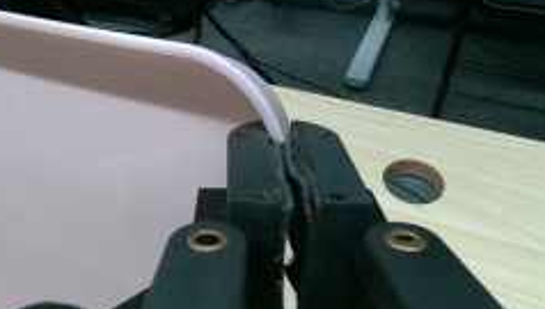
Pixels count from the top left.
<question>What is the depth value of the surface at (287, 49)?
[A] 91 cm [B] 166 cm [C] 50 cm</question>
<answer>B</answer>
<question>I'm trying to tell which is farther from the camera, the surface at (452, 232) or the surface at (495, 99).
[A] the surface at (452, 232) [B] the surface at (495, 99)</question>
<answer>B</answer>
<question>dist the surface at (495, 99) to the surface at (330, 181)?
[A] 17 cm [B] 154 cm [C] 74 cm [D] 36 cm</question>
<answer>B</answer>
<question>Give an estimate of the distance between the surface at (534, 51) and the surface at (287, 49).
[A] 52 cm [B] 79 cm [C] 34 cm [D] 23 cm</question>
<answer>B</answer>
